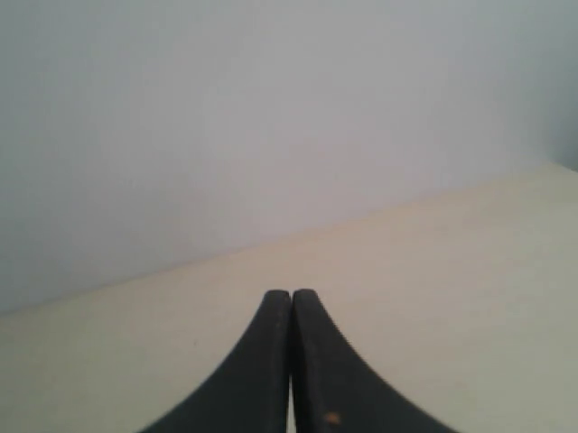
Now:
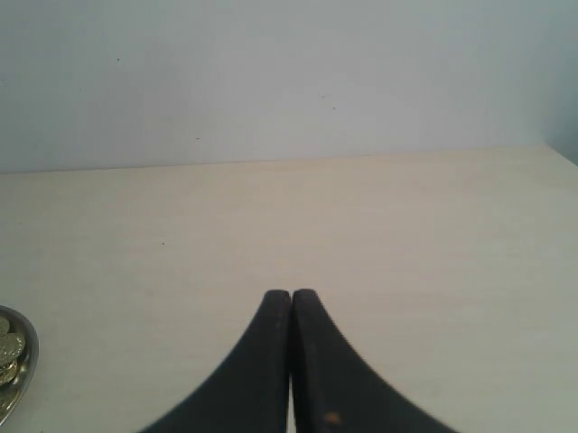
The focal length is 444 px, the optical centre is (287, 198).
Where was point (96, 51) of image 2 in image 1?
[107, 189]
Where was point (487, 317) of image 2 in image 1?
[529, 366]
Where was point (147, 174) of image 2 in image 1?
[173, 289]
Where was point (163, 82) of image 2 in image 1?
[171, 201]
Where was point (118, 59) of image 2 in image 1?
[129, 191]
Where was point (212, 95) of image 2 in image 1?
[218, 201]
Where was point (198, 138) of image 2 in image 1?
[214, 243]
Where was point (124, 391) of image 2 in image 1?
out of view
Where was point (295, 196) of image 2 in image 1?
[315, 278]
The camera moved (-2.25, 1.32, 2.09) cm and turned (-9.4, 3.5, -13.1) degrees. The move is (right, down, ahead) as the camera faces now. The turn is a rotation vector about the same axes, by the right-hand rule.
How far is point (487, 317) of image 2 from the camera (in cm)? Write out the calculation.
Match in image 1: (529, 366)
Lens distortion: small
Corrected for the turn = (529, 366) rotated by (9.4, -3.5, 13.1) degrees = (451, 327)
Disparity in x = 451 - 487 = -36 px
Pixels from centre = 451 - 287 = 164 px
Depth = (focal length * move right - pixels from centre * move ahead) / disparity = (444 * (-2.25) - 164 * 2.09) / (-36) = (-999 - 342.76) / (-36) = -1341.76 / (-36) = 37.3 cm
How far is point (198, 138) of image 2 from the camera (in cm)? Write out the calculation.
Match in image 1: (214, 243)
Lens distortion: small
Corrected for the turn = (214, 243) rotated by (9.4, -3.5, 13.1) degrees = (186, 150)
Disparity in x = 186 - 198 = -12 px
Pixels from centre = 186 - 287 = -101 px
Depth = (focal length * move right - pixels from centre * move ahead) / disparity = (444 * (-2.25) - (-101) * 2.09) / (-12) = (-999 - (-211.09)) / (-12) = -787.91 / (-12) = 65.7 cm
